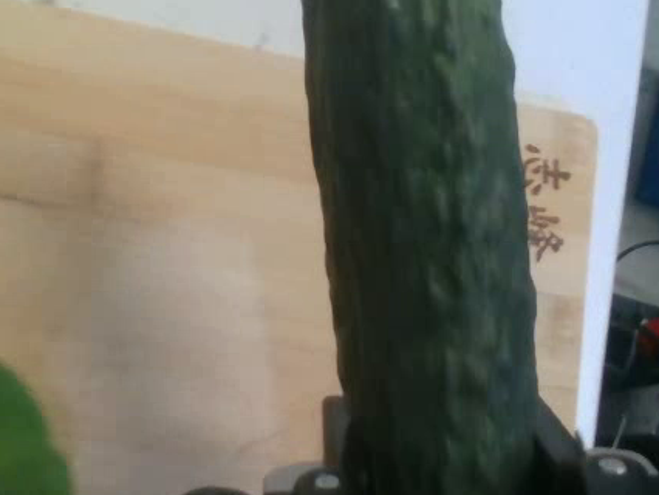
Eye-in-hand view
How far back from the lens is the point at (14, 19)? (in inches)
Its depth is about 12.6 in.
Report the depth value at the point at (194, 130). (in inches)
12.9 in, roughly.
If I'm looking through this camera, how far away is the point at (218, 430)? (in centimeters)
Estimated at 30.5 cm.
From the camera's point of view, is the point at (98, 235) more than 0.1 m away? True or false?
True
